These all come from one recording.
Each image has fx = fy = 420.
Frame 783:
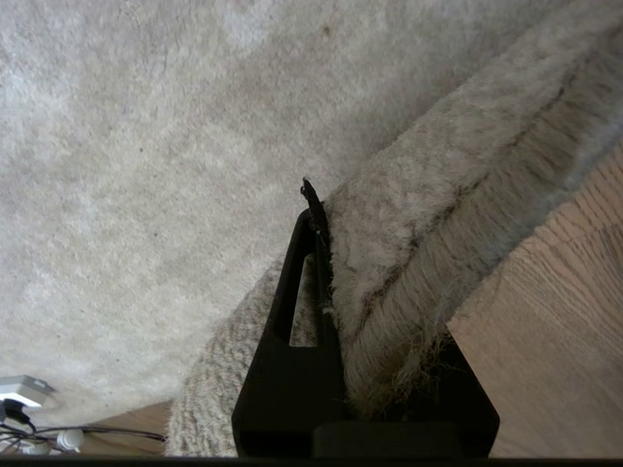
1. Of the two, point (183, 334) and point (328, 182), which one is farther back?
Point (183, 334).
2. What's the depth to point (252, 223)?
347 millimeters.
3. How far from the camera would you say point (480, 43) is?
227 millimeters.
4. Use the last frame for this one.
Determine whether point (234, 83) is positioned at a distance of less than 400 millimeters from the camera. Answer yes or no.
Yes.
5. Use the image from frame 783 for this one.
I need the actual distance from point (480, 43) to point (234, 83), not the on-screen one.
140 millimeters.
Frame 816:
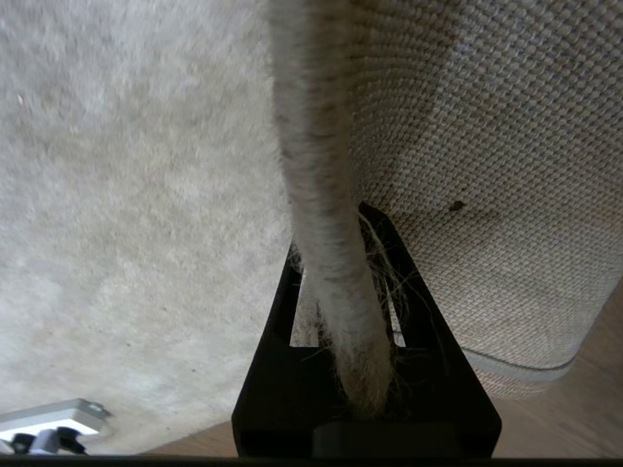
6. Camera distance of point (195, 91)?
249 millimeters.
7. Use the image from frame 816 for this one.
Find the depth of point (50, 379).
554 millimeters.
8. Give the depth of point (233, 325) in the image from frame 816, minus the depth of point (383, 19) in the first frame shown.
214 millimeters.
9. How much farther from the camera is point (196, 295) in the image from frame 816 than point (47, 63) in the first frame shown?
149 millimeters.
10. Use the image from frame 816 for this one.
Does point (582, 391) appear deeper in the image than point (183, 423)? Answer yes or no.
No.
